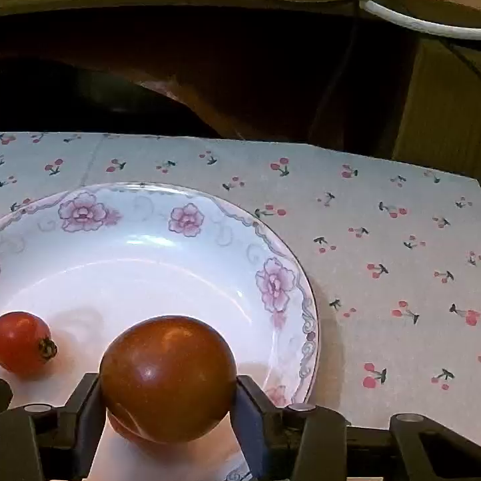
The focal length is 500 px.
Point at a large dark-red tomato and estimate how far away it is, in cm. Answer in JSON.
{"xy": [167, 378], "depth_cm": 12.6}
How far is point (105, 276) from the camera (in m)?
0.256
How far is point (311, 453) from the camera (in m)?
0.079
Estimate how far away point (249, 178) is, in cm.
31.5
